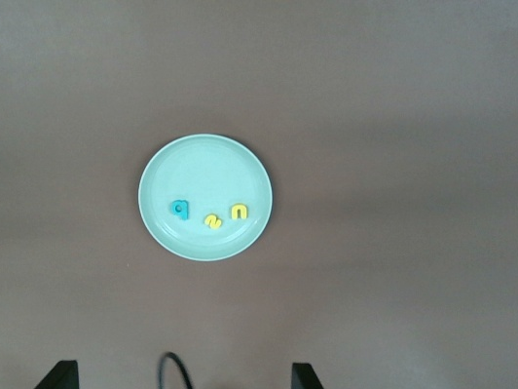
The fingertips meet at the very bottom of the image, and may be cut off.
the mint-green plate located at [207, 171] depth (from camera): 55.7 centimeters.
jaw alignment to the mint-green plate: Right 0.7 centimeters; up 10.9 centimeters.
